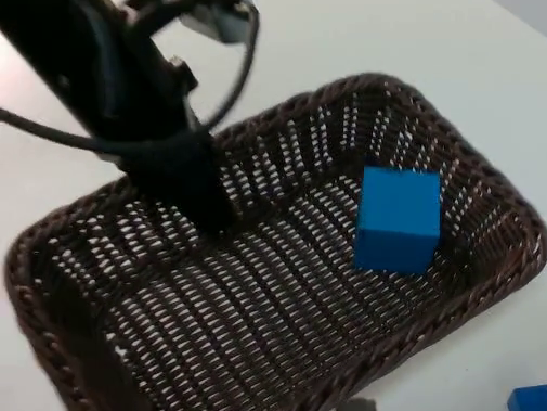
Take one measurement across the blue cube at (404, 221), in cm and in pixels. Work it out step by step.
Actual size ≈ 5.9 cm
Edge pixels: (357, 217), (439, 225)
Apparent size = √((439 − 357)² + (225 − 217)²) = 82 px
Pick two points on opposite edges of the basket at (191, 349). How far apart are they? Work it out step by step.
Actual size ≈ 32.4 cm
Edge pixels: (63, 400), (459, 136)
Apparent size = √((459 − 63)² + (400 − 136)²) = 476 px
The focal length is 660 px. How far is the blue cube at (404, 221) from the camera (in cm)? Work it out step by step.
Depth = focal length × actual size ÷ apparent size = 660 × 5.9 ÷ 82 = 47.5 cm
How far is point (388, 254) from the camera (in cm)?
50.5
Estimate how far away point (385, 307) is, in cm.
53.4
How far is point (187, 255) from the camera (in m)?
0.550
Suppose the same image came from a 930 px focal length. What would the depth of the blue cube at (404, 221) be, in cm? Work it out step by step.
Depth = focal length × actual size ÷ apparent size = 930 × 5.9 ÷ 82 = 66.9 cm
